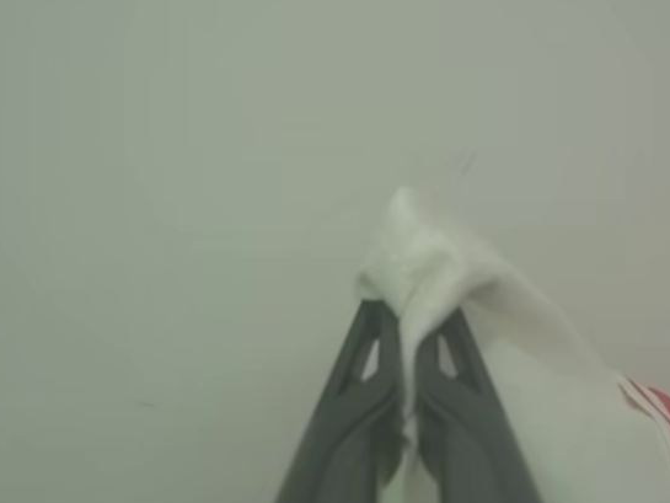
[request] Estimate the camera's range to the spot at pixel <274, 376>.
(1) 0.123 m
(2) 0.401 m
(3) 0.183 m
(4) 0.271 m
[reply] 4
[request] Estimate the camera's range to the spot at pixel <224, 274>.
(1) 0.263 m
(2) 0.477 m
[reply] 1
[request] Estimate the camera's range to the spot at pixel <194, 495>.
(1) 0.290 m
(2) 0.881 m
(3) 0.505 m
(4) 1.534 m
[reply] 1
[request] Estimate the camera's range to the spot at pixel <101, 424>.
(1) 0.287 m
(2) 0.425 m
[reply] 1
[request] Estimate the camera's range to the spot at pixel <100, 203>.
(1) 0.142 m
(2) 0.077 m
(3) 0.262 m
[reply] 3
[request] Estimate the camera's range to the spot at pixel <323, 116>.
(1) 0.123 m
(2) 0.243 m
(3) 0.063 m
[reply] 2
